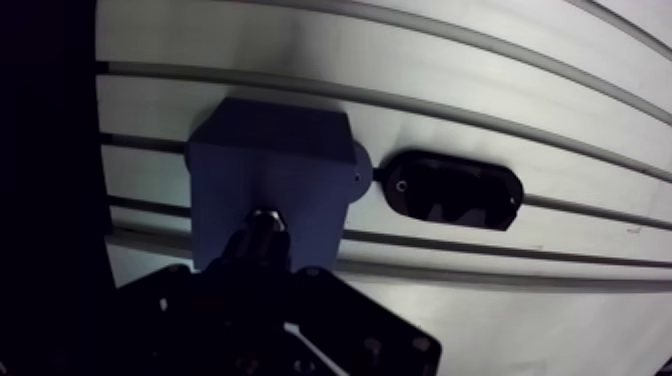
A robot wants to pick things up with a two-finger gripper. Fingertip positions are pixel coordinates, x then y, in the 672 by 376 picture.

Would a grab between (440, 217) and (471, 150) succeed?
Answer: Yes

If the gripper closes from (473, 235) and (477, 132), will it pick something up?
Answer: Yes

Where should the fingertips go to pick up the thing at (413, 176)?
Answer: [[455, 228], [460, 136]]

